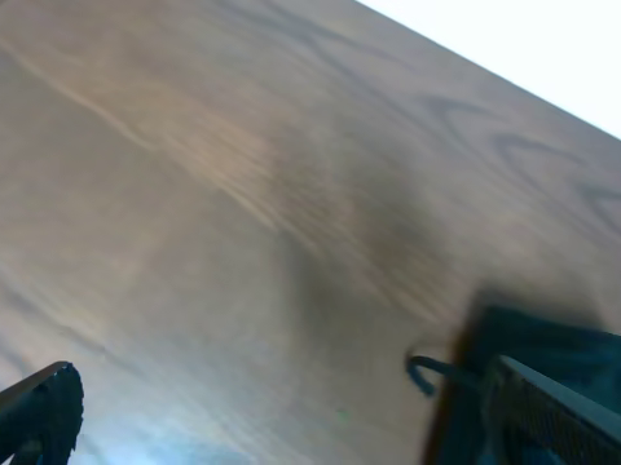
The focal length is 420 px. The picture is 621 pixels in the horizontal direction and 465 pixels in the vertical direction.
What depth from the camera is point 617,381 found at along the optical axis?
1.288ft

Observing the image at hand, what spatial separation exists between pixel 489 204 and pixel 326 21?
1.033ft

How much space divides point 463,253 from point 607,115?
266 mm

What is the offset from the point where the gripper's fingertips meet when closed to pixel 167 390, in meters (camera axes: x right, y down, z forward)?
(-0.115, 0.104, 0.260)

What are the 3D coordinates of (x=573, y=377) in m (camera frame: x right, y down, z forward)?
(0.235, 0.131, 0.396)

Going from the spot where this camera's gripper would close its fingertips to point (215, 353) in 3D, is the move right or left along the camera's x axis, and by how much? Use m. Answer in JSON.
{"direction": "left", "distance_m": 0.077}

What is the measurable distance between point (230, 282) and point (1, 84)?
0.353m

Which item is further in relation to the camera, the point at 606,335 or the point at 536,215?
the point at 536,215

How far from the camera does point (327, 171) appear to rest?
0.468 m

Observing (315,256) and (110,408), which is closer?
(110,408)

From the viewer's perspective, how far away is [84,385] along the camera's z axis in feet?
1.131

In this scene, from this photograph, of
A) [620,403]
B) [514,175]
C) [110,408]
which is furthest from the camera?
[514,175]

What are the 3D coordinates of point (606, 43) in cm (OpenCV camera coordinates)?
(31.3, -20.2, 47.4)

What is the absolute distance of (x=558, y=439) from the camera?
0.076 m

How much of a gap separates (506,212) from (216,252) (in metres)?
0.320

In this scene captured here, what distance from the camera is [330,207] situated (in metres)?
0.450

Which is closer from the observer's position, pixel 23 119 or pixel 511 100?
pixel 23 119

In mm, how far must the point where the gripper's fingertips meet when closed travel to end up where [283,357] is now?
299

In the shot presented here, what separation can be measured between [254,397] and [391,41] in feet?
1.533

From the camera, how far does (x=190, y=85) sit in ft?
1.588

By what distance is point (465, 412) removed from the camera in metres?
0.391

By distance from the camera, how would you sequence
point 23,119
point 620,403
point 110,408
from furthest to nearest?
point 23,119 > point 620,403 > point 110,408

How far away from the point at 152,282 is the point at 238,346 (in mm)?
103

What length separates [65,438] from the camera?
0.274 ft

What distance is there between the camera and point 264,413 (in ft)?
1.186

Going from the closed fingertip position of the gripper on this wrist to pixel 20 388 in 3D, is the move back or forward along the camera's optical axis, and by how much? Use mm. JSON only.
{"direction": "back", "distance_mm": 23}

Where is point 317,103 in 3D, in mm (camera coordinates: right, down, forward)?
(7, -153, 502)
